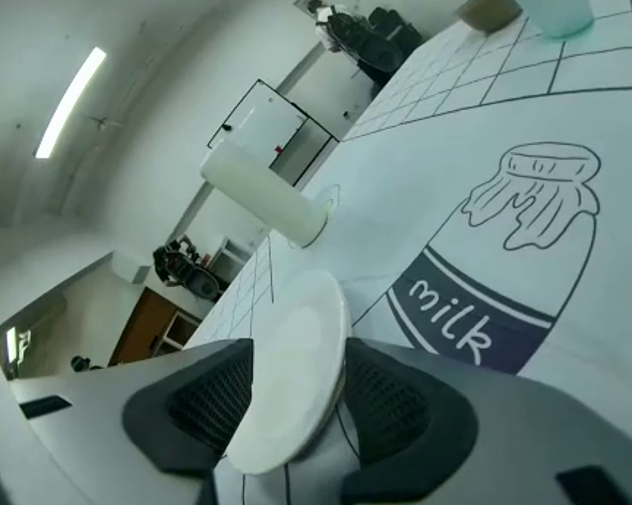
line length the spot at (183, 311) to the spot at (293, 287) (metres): 4.2
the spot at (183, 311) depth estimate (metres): 3.6
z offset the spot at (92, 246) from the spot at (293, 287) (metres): 2.2
